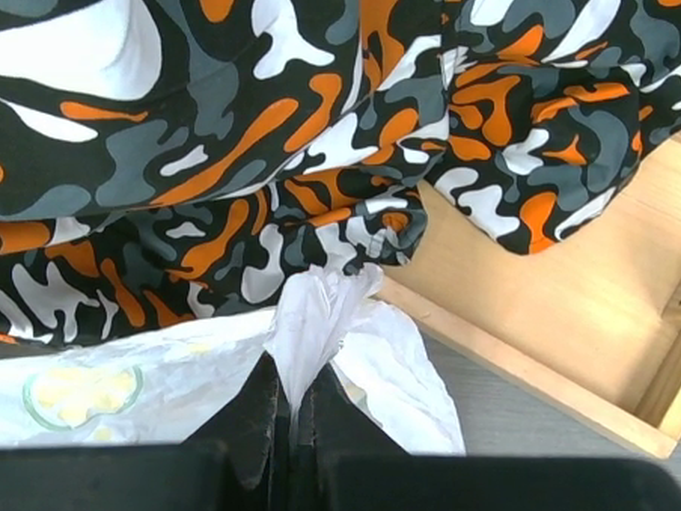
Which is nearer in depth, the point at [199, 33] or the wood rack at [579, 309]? The point at [199, 33], by the look of it.
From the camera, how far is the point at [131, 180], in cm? It's about 18 cm away.
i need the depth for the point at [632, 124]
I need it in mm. Around 405 mm.
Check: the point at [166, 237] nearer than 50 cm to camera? Yes.
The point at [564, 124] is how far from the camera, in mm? 401 mm or so.
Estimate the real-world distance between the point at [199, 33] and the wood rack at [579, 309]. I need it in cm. That's roughly 37 cm.
